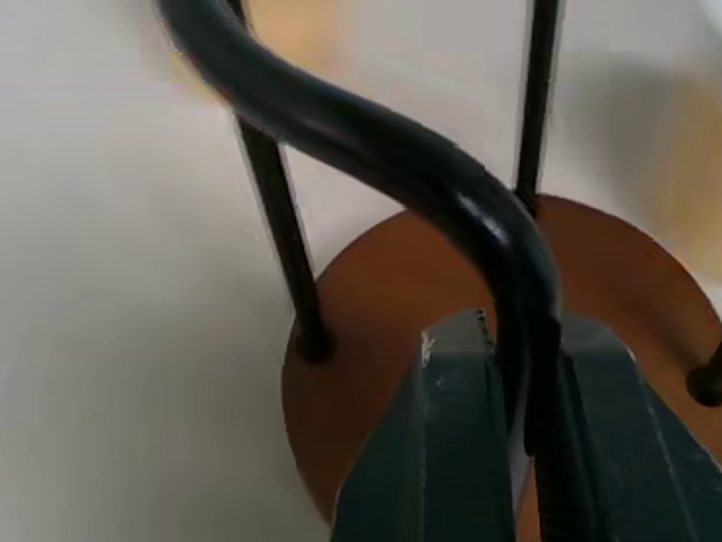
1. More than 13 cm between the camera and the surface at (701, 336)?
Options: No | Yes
Yes
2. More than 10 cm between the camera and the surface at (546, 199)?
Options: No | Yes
Yes
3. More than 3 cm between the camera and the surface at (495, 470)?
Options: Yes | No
Yes
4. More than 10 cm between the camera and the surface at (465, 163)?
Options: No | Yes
No
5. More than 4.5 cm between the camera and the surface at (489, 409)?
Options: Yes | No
Yes
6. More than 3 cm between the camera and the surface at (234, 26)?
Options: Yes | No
Yes
